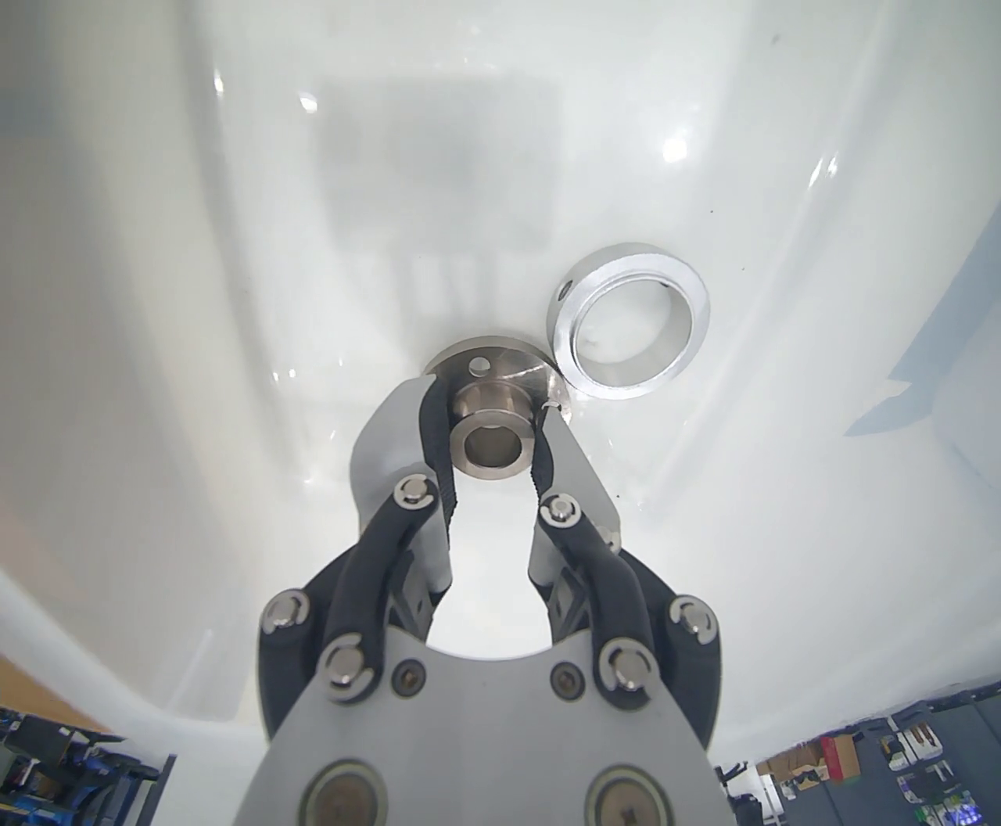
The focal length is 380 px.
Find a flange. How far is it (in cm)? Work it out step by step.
Position in the image: (498, 382)
Opposite edges: (482, 337), (523, 469)
Size in the image = sqrt((523 - 482)**2 + (469 - 337)**2) = 138 px
Physical size ~ 4.9 cm
Depth = focal length * physical size / size in the image = 380 * 4.9 / 138 = 13.5 cm
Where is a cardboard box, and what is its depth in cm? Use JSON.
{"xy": [839, 749], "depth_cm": 309.0}
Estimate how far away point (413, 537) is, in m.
0.082
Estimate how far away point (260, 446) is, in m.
0.156
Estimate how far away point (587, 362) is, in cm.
13.0
